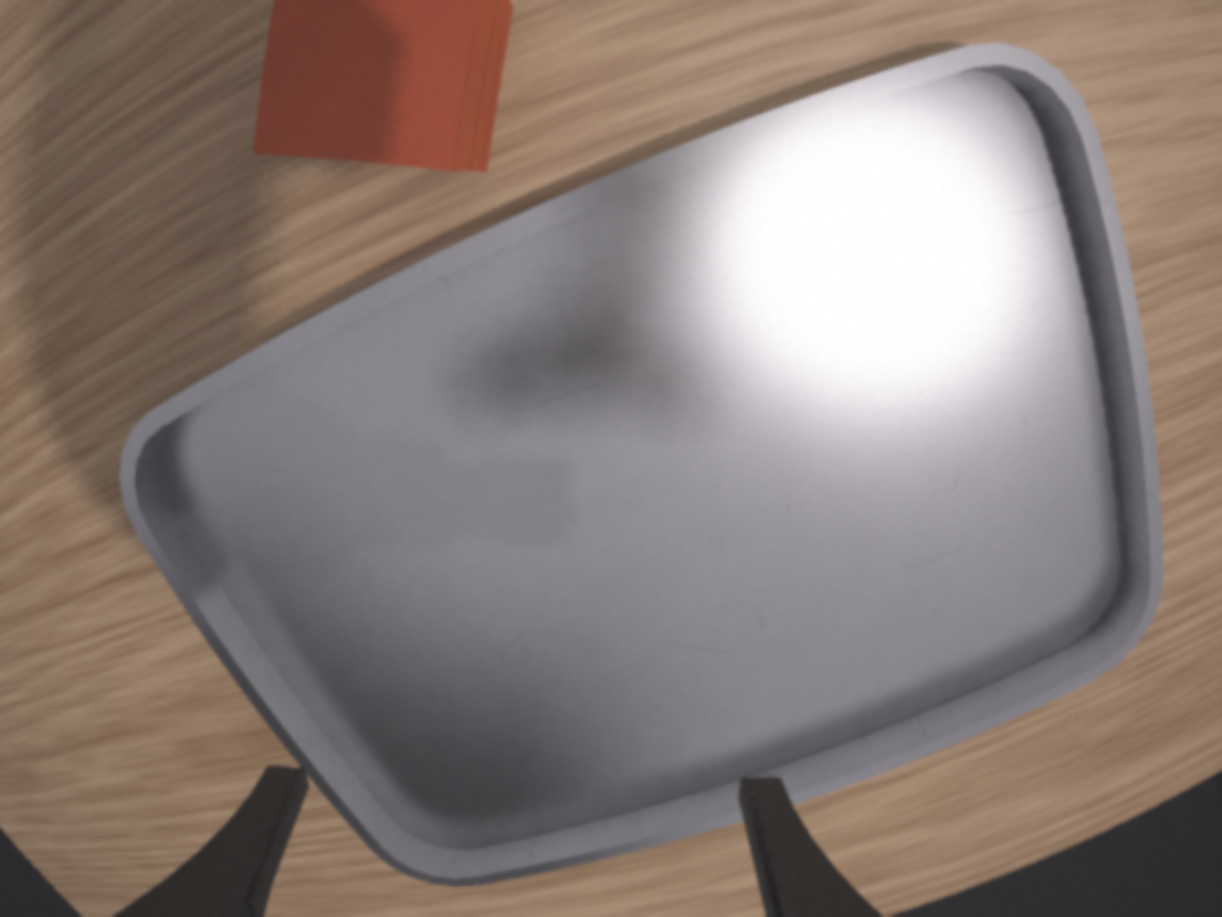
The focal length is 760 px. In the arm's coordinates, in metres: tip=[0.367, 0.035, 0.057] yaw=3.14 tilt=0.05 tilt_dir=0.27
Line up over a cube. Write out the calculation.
Cube: pixel (384, 81)
Going straight down, the gripper lands at: (560, 524)
Offset right in the image ~ -0.034 m
Offset up in the image ~ 0.117 m
Image right, in the arm's axes = (cos(yaw), sin(yaw)) = (cos(3.14), sin(3.14)) = (-1.000, 0.002)
Image up, in the arm's axes = (-sin(yaw), cos(yaw)) = (-0.002, -1.000)
Move = offset right * image right + offset up * image up = -0.034 * (-1.000, 0.002) + 0.117 * (-0.002, -1.000) = (0.034, -0.117) m
New position = tip + move = (0.367, 0.035) + (0.034, -0.117) = (0.401, -0.082) m
Distance to move = sqrt(0.034**2 + (-0.117)**2) = 0.122 m
Lined up already (within 0.02 m)? 0.122 >= 0.02, so no
